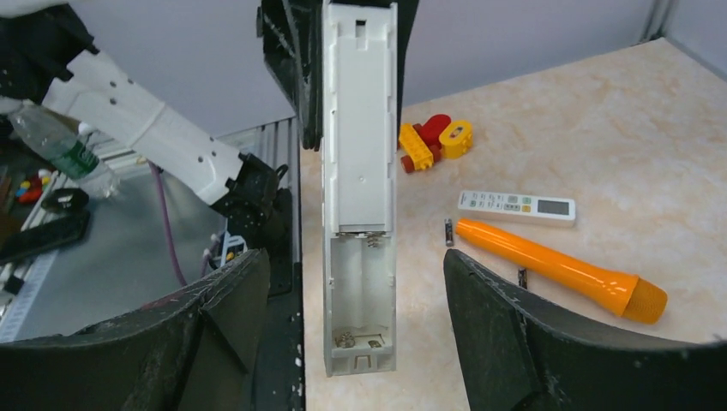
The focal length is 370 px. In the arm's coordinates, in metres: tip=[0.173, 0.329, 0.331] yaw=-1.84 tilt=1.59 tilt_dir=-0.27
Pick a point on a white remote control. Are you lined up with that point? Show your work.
White remote control: at (358, 171)
Where the gripper would land if lowered straight down: (353, 258)
Offset right in the picture ≈ 0.007 m
Offset up in the picture ≈ 0.022 m
Picture right, in the arm's axes = (cos(yaw), sin(yaw)) = (cos(-1.84), sin(-1.84)) = (-0.266, -0.964)
Picture up, in the arm's axes = (-sin(yaw), cos(yaw)) = (0.964, -0.266)
Move = offset right * picture right + offset up * picture up = 0.007 * (-0.266, -0.964) + 0.022 * (0.964, -0.266) = (0.019, -0.013) m
Goal = tip + move = (0.173, 0.329) + (0.019, -0.013) = (0.192, 0.316) m
Distance to move = sqrt(0.019^2 + (-0.013)^2) = 0.023 m
Lined up (within 0.02 m)? 0.023 >= 0.02, so no
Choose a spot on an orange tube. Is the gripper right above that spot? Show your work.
Orange tube: at (558, 266)
Where the gripper would land if lowered straight down: (353, 258)
Offset right in the picture ≈ 0.178 m
Offset up in the picture ≈ 0.144 m (measured parallel to the ground, though from here the point appears below the landing spot)
Picture right, in the arm's axes = (cos(yaw), sin(yaw)) = (cos(-1.84), sin(-1.84)) = (-0.266, -0.964)
Picture up, in the arm's axes = (-sin(yaw), cos(yaw)) = (0.964, -0.266)
Move = offset right * picture right + offset up * picture up = 0.178 * (-0.266, -0.964) + 0.144 * (0.964, -0.266) = (0.091, -0.210) m
Goal = tip + move = (0.173, 0.329) + (0.091, -0.210) = (0.264, 0.119) m
Distance to move = sqrt(0.091^2 + (-0.210)^2) = 0.229 m
Lined up (within 0.02 m)? 0.229 >= 0.02, so no
